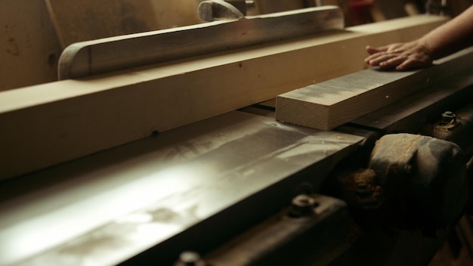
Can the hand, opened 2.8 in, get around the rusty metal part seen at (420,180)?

no

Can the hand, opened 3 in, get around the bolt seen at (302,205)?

yes

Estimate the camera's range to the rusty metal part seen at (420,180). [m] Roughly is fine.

1.11 m

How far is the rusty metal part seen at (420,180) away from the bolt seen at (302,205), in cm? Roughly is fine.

23 cm

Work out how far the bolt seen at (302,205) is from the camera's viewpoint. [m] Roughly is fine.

1.00 m

